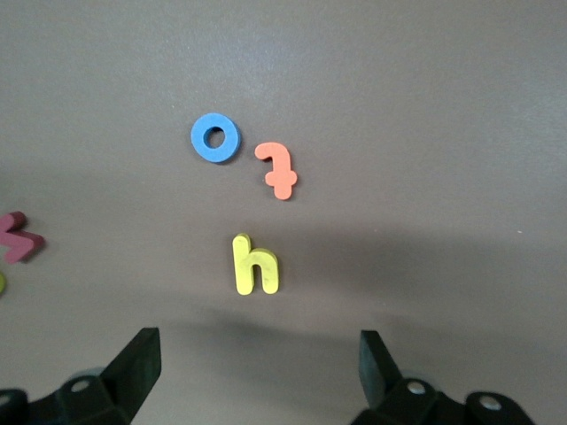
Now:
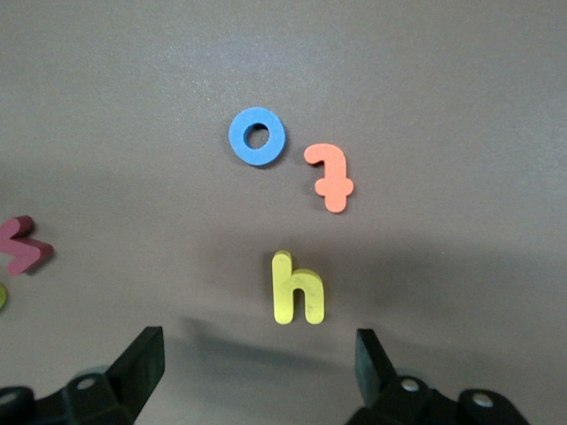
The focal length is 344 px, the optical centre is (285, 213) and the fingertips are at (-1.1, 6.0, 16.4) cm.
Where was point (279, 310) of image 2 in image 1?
[240, 283]
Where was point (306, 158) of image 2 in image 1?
[256, 154]
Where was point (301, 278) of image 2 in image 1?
[258, 255]
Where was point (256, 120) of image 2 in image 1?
[213, 124]
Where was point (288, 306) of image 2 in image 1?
[248, 279]
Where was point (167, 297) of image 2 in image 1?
[147, 276]
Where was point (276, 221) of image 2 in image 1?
[235, 209]
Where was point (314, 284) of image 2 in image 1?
[268, 260]
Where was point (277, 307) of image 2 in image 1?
[239, 281]
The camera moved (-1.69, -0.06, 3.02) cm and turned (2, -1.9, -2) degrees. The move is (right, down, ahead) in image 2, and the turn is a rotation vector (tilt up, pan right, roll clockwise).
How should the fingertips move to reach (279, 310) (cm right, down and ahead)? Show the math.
In image 1: (240, 283)
Lens distortion: small
Without the rotation = (240, 283) rotated by (-2, 1.9, 2) degrees = (249, 294)
Disparity in x = 249 − 279 = -30 px
Pixels from centre = 249 − 285 = -36 px
Depth = (focal length × move right − pixels from centre × move ahead) / disparity = (344 × (-1.69) − (-36) × 3.02) / (-30) = (-581.36 − (-108.72)) / (-30) = -472.64 / (-30) = 15.8 cm
Right of the camera = (x − centre x) × depth / focal length = (279 − 285) × 15.8 / 344 = -0.3 cm
Down from the camera = (y − centre y) × depth / focal length = (310 − 213) × 15.8 / 344 = 4.5 cm
From the fingertips = (right, down, depth) − fingertips = (-0.3, 4.5, 15.8) − (-1.1, 6.0, 16.4) = (0.8, -1.5, -0.6) cm
Between the fingers? maybe
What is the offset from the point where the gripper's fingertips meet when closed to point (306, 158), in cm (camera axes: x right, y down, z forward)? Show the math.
In image 1: (256, 154)
Lens distortion: small
Without the rotation = (256, 154) rotated by (-2, 1.9, 2) degrees = (269, 166)
Disparity in x = 269 − 306 = -37 px
Pixels from centre = 269 − 285 = -16 px
Depth = (focal length × move right − pixels from centre × move ahead) / disparity = (344 × (-1.69) − (-16) × 3.02) / (-37) = (-581.36 − (-48.32)) / (-37) = -533.04 / (-37) = 14.4 cm
Right of the camera = (x − centre x) × depth / focal length = (306 − 285) × 14.4 / 344 = 0.9 cm
Down from the camera = (y − centre y) × depth / focal length = (158 − 213) × 14.4 / 344 = -2.3 cm
From the fingertips = (right, down, depth) − fingertips = (0.9, -2.3, 14.4) − (-1.1, 6.0, 16.4) = (2.0, -8.3, -2.0) cm
Between the fingers? no
